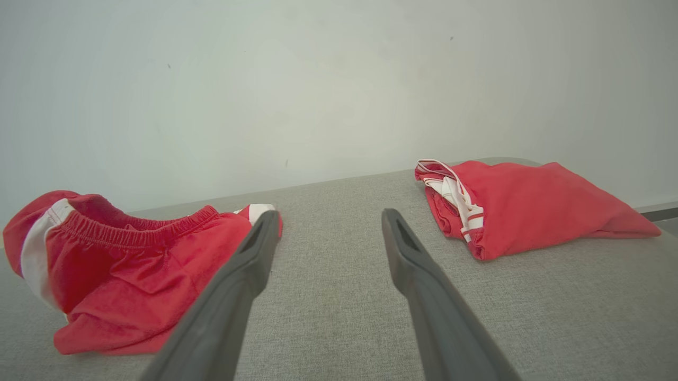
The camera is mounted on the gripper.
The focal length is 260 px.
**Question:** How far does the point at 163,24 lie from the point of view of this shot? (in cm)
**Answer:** Depth: 49.0cm.

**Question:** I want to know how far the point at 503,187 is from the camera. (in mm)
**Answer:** Roughly 284mm.

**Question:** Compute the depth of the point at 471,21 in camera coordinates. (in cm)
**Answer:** 49.0cm.

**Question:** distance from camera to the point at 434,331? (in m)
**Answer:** Around 0.064m.

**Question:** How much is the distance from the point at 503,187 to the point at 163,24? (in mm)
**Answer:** I get 658mm.

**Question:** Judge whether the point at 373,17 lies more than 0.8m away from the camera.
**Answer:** no

